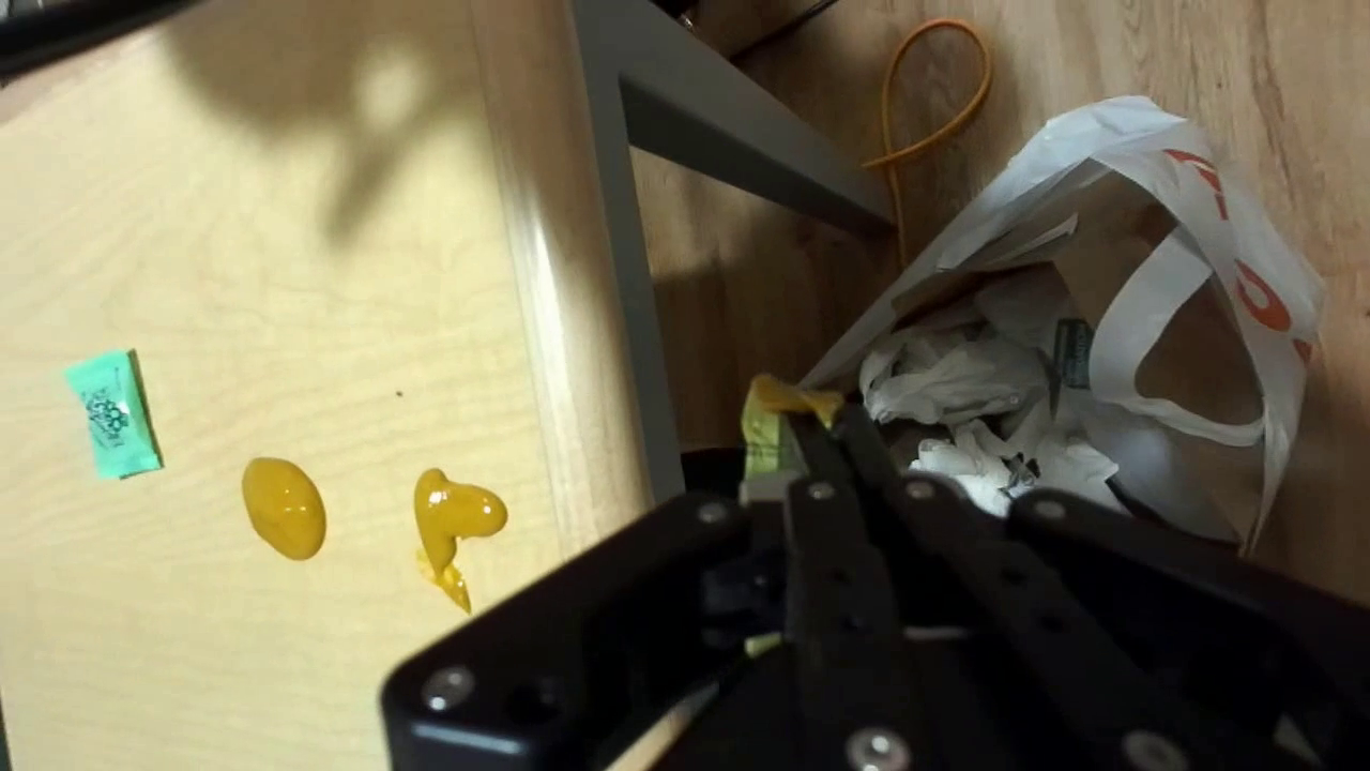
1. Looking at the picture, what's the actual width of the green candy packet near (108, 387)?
27mm
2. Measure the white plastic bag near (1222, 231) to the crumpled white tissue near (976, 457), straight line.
213mm
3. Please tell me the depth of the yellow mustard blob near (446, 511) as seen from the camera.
286mm
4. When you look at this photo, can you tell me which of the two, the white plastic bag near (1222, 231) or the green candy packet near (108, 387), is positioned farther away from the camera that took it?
The white plastic bag
